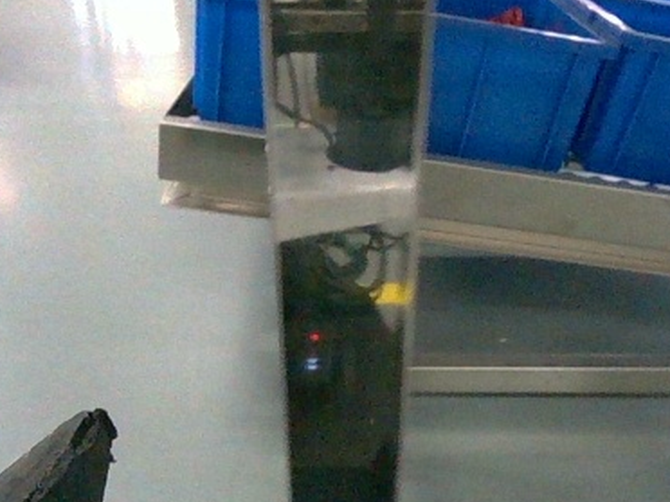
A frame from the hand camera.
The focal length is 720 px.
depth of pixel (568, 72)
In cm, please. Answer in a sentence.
Pixel (568, 72) has a depth from the camera of 81.9 cm.
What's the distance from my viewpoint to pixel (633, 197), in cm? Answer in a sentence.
The z-distance from the camera to pixel (633, 197) is 84.6 cm.
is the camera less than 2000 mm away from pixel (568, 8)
Yes.
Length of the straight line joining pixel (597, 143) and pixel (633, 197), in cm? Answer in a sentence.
A string stretched from pixel (597, 143) to pixel (633, 197) would measure 8.0 cm.
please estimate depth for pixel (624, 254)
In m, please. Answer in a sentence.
The z-distance from the camera to pixel (624, 254) is 0.888 m.
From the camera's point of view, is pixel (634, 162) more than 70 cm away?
Yes.
